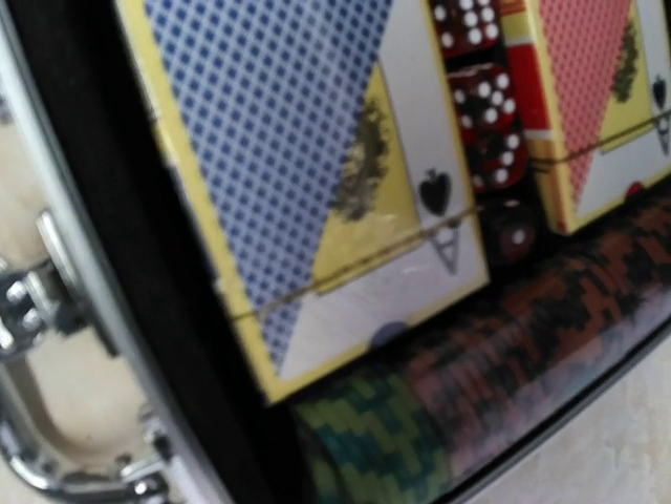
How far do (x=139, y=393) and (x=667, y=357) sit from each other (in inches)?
9.71

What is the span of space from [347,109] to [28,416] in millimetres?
99

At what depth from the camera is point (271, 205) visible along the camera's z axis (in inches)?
4.16

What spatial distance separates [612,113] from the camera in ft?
0.48

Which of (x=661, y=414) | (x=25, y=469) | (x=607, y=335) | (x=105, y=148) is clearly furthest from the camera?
(x=661, y=414)

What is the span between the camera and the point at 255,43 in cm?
9.7

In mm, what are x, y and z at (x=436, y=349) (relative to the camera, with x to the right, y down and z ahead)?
(26, 24, 128)

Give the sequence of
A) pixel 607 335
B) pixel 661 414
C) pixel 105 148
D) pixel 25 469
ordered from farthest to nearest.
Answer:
pixel 661 414 → pixel 607 335 → pixel 25 469 → pixel 105 148

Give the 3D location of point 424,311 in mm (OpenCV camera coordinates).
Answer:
(23, 14, 129)

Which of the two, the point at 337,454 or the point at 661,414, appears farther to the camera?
the point at 661,414

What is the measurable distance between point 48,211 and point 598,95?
143mm

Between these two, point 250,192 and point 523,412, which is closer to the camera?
point 250,192

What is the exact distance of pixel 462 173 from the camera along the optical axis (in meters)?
0.13

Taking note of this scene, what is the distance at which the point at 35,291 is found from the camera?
0.09 metres

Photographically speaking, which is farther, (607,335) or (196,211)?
(607,335)

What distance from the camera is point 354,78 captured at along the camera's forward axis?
0.11 metres

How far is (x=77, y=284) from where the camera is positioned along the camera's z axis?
3.44 inches

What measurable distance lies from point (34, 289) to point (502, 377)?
103 mm

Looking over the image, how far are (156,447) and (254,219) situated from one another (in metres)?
0.05

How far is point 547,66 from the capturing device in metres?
0.13

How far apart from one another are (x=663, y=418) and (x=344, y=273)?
9.42 inches

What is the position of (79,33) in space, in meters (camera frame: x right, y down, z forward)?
(-0.042, -0.037, 0.081)

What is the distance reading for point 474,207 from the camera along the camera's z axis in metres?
0.13
